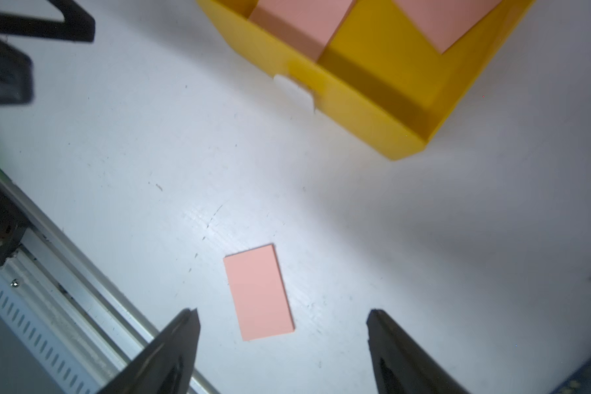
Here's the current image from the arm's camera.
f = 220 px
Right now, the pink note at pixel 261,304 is 0.12 m from the gripper tips.
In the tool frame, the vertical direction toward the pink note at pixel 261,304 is down.
